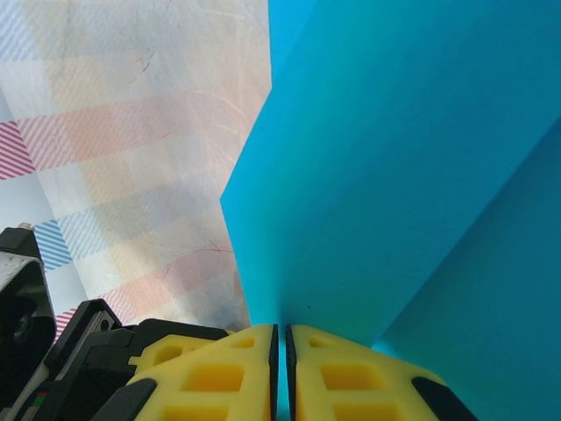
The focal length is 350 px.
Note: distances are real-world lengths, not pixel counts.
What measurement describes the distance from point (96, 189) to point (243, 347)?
246 mm

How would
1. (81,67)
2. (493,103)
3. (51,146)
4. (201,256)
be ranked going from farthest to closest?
(51,146)
(81,67)
(201,256)
(493,103)

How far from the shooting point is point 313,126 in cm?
7.8

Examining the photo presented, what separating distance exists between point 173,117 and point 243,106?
46mm

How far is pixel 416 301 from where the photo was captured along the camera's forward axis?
0.234 feet

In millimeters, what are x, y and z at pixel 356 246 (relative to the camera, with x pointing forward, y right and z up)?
(77, 18, -8)

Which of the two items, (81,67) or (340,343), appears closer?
(340,343)

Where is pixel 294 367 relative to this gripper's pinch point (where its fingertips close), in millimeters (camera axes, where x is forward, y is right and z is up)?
(-23, 2, 3)

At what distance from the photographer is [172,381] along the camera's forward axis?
6.2 centimetres

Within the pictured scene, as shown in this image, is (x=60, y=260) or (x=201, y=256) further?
(x=60, y=260)

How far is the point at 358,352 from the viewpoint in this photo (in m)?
0.072

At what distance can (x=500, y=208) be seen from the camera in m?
0.055

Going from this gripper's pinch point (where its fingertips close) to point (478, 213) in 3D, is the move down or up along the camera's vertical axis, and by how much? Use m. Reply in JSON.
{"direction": "up", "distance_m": 0.035}

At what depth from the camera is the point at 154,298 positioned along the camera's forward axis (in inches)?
10.16

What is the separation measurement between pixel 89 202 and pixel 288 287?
0.279 m

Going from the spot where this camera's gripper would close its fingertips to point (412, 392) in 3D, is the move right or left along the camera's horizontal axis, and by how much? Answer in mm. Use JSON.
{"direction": "right", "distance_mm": 21}

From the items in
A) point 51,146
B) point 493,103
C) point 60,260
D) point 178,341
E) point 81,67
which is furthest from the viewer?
point 60,260

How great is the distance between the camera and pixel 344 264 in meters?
0.081

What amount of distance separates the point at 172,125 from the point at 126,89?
42 mm

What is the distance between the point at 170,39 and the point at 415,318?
11.4 cm

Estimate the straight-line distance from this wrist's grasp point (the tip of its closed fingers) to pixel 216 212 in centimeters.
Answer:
6.1

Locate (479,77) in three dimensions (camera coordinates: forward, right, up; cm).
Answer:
(5.1, 3.0, 2.0)

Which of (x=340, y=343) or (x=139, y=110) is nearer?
(x=340, y=343)

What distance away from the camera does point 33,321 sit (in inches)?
4.36

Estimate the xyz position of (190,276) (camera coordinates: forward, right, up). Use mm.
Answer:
(184, -46, -35)

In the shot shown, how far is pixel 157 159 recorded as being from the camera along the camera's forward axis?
0.162 meters

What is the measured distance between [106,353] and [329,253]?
10.6cm
